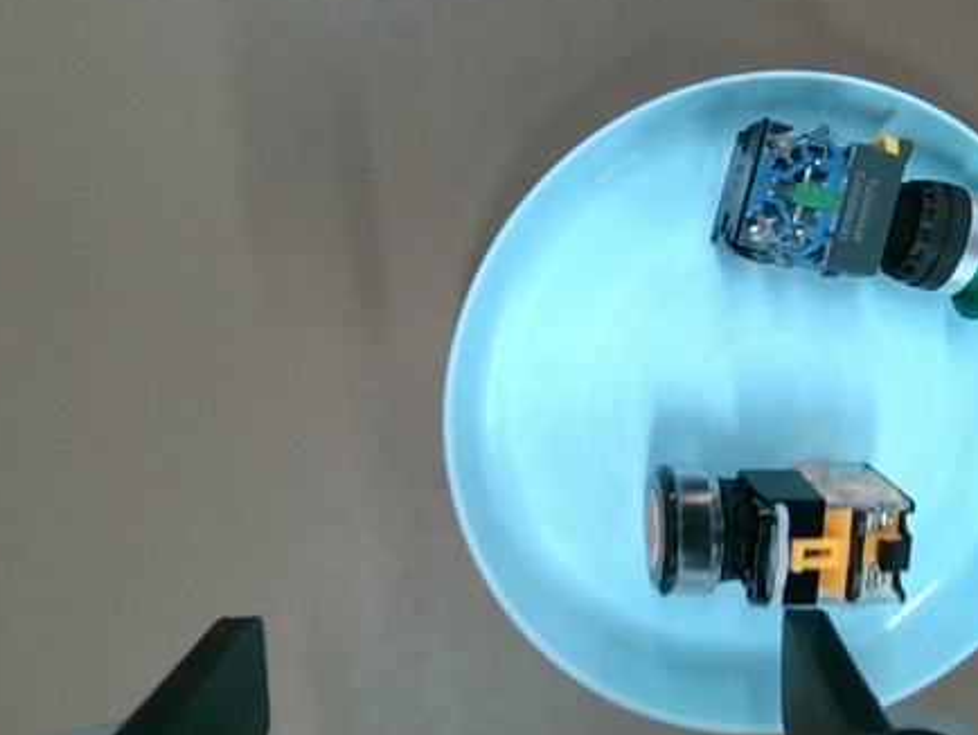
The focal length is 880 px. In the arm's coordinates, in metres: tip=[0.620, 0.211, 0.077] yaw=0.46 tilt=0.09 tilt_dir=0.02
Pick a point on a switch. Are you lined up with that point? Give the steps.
Switch: pixel (787, 533)
Going straight down, the gripper lands at: (523, 484)
Gap right in the picture ≈ 0.066 m
Gap up in the picture ≈ -0.005 m
Picture right, in the arm's axes = (cos(yaw), sin(yaw)) = (cos(0.46), sin(0.46)) = (0.896, 0.444)
Picture up, in the arm's axes = (-sin(yaw), cos(yaw)) = (-0.444, 0.896)
Move = gap right × picture right + gap up × picture up = 0.066 × (0.896, 0.444) + (-0.005) × (-0.444, 0.896) = (0.061, 0.025) m
Target = tip + move = (0.620, 0.211) + (0.061, 0.025) = (0.681, 0.236) m
Length of the move = √(0.061² + 0.025²) = 0.066 m
Lined up (within 0.02 m)? 0.066 ≥ 0.02, so no
